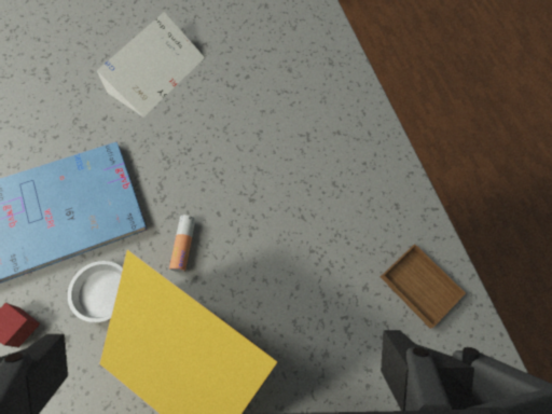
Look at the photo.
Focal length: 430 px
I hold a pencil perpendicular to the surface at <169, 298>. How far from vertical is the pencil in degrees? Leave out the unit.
57

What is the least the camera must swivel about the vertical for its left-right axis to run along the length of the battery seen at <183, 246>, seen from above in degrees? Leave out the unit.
84

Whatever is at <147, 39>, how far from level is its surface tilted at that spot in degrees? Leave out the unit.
34

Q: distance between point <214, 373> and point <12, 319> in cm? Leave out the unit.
23

